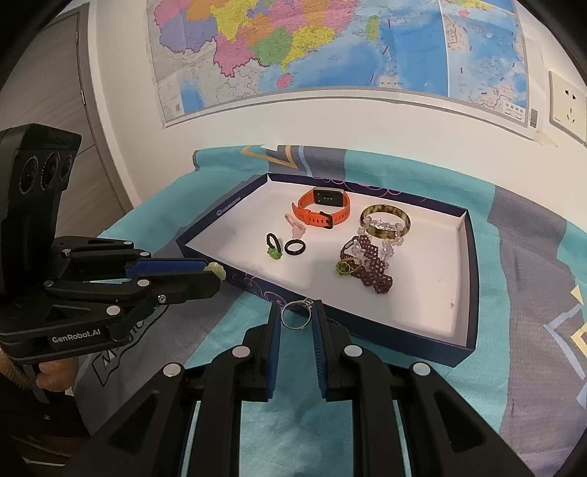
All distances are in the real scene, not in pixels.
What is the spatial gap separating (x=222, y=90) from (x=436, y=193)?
0.48 m

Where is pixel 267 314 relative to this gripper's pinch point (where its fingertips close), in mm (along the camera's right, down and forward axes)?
(-24, 15, 56)

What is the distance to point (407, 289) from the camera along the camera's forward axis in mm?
181

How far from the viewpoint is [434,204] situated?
0.23 meters

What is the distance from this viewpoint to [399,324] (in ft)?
0.52

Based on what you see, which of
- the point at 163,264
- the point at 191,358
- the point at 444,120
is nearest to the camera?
the point at 163,264

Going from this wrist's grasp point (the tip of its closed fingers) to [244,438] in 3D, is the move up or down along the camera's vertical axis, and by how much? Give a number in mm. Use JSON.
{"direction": "down", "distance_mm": 86}

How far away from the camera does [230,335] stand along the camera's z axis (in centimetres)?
17.4

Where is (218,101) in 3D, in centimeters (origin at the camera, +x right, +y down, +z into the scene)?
(-17.8, -35.7, 41.9)

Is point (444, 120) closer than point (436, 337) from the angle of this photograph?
No

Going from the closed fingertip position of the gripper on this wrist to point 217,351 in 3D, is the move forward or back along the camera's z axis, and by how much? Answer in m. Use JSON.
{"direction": "forward", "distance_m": 0.034}

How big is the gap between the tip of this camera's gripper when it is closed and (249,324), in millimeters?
68

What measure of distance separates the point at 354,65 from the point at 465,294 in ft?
1.12

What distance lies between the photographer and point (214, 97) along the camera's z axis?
0.41 meters

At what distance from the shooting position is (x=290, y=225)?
0.27 metres

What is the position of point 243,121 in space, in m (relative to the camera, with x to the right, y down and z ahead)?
(-0.112, -0.291, 0.426)

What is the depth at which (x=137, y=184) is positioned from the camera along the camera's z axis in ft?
3.39

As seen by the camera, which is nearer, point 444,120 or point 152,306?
point 152,306

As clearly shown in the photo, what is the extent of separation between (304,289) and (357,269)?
0.169 ft

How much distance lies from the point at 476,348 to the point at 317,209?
24.4cm

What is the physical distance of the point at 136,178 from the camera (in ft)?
3.25

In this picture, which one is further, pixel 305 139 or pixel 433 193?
pixel 305 139

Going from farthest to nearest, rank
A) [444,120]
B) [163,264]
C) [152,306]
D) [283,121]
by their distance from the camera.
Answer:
[283,121]
[444,120]
[163,264]
[152,306]

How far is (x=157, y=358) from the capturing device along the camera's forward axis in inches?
6.28

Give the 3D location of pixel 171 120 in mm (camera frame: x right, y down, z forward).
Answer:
(-390, -422, 544)

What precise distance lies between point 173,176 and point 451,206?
0.86m

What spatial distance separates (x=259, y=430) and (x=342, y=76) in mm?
436
